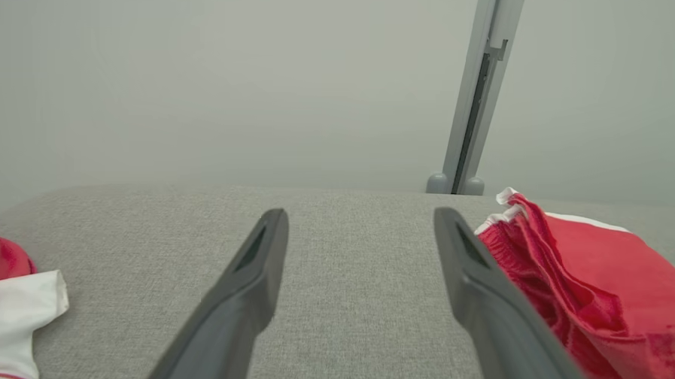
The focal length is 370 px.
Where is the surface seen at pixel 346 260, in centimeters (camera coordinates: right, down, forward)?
(0.8, 5.8, 29.9)

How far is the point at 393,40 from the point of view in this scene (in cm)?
62.7

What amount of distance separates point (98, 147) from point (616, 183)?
1058 mm

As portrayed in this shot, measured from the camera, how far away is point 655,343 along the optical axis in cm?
15.2

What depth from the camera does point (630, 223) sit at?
0.378 m

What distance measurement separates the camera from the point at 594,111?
0.657m

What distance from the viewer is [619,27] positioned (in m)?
0.582

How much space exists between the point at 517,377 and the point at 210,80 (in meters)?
0.700

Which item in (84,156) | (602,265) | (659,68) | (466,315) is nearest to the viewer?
(466,315)

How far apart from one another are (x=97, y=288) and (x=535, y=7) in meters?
0.696

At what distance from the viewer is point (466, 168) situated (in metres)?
0.742

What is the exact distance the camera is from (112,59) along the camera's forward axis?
0.658 meters

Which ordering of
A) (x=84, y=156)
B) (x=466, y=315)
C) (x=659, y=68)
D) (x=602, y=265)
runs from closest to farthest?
(x=466, y=315) < (x=602, y=265) < (x=659, y=68) < (x=84, y=156)

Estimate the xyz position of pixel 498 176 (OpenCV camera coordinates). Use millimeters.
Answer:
(335, -28, 738)

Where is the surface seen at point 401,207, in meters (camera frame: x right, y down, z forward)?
(0.070, 0.020, 0.393)

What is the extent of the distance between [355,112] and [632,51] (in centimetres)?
50.7

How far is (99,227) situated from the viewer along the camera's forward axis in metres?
0.342

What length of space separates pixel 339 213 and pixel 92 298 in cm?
21.1

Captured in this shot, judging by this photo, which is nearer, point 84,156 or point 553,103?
point 553,103

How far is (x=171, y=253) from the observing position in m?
0.305

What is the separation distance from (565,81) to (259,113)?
0.565m

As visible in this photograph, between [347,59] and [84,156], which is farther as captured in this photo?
[84,156]

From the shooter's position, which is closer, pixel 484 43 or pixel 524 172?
pixel 484 43
